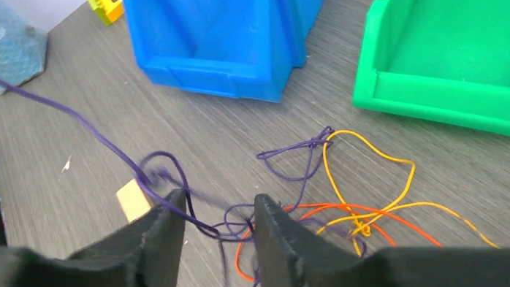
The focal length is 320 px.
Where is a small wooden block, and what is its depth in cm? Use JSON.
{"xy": [136, 201], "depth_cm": 29.6}
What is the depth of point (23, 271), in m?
0.038
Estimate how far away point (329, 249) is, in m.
0.081
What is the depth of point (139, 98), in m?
0.386
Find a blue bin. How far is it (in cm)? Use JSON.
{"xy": [218, 35], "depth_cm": 38.3}
